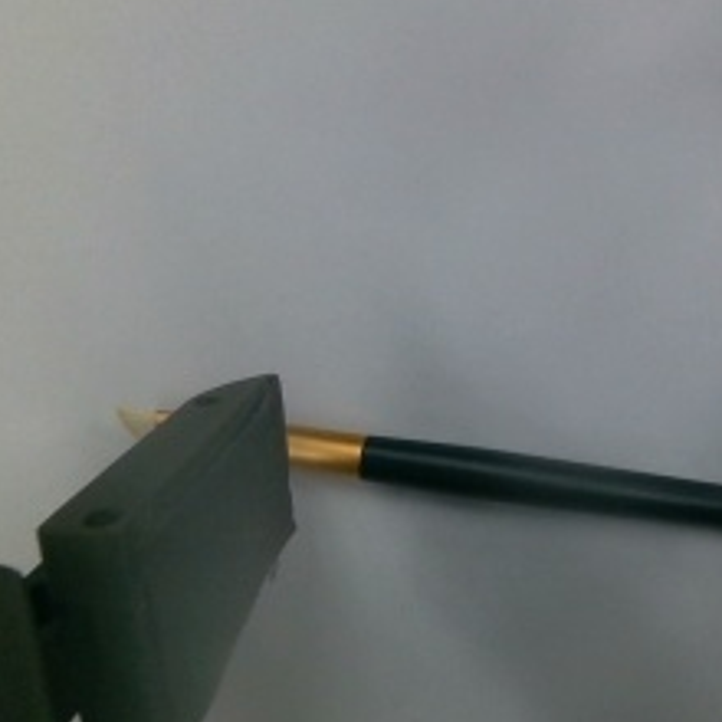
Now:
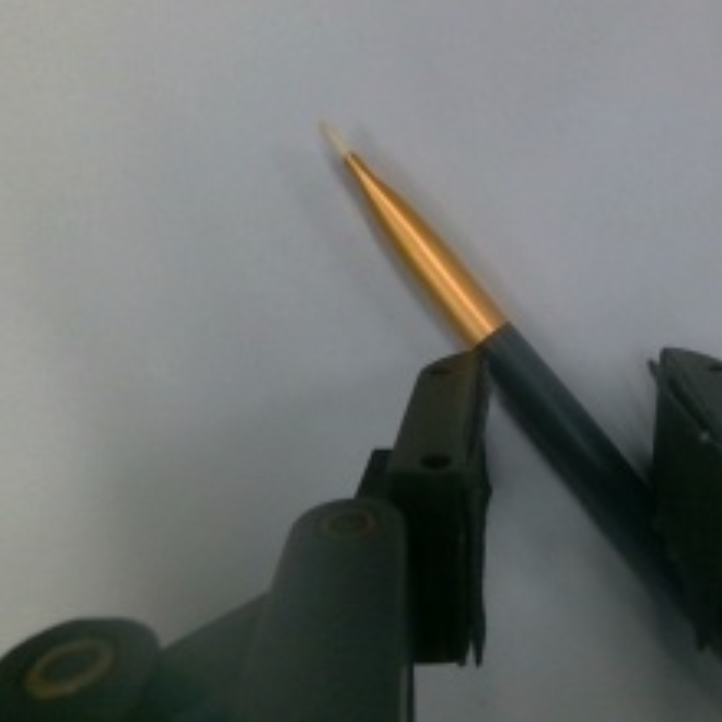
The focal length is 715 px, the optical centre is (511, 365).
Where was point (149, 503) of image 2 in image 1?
hidden
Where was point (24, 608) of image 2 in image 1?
out of view
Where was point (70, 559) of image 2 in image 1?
hidden
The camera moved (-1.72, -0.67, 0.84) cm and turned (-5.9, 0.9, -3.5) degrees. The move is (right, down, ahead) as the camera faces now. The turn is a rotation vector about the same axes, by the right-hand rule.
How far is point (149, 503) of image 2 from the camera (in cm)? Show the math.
Match in image 1: hidden, so can't triangulate
Depth: about 11.3 cm
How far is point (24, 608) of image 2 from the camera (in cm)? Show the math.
Match in image 1: out of view, so can't triangulate
Depth: about 11.2 cm
